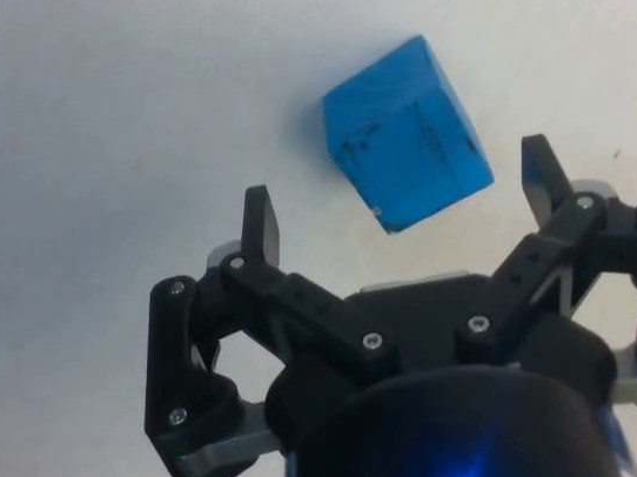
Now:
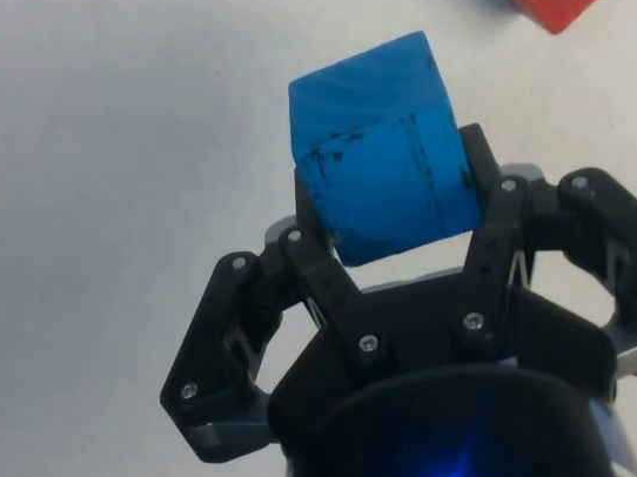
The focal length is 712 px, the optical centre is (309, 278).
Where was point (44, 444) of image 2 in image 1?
[106, 359]
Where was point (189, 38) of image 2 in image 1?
out of view
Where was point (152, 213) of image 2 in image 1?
[312, 84]
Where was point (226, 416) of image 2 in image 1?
moved
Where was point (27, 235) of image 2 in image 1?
[141, 90]
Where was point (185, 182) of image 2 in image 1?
[366, 47]
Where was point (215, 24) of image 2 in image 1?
out of view
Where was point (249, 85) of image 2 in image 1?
out of view
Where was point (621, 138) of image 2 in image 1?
out of view
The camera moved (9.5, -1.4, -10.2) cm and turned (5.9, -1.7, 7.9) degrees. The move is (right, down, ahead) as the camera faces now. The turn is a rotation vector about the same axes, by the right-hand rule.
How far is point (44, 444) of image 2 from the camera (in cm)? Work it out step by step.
Match in image 1: (106, 359)
Lens distortion: small
Corrected for the turn = (106, 359) rotated by (-5.9, 1.7, -7.9) degrees = (143, 459)
Shift in x = 143 - 44 = 99 px
Pixels from centre = 143 - 309 = -166 px
Depth = (focal length * move right - pixels from centre * move ahead) / shift = (712 * 9.5 - (-166) * (-10.2)) / 99 = (6764 - 1693.2) / 99 = 5070.8 / 99 = 51.2 cm
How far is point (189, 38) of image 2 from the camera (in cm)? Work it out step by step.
Match in image 1: out of view, so can't triangulate
Depth by eye ≈ 37.4 cm
